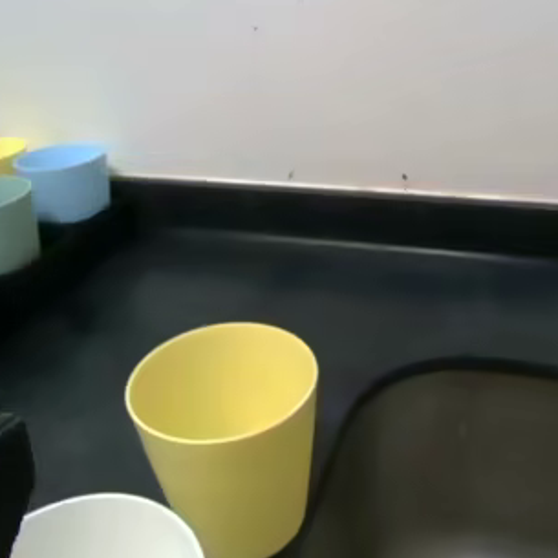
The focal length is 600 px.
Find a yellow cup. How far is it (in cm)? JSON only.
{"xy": [220, 394], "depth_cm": 29.2}
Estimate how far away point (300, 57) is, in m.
0.50
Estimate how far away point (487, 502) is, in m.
0.30
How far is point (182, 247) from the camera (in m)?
0.54
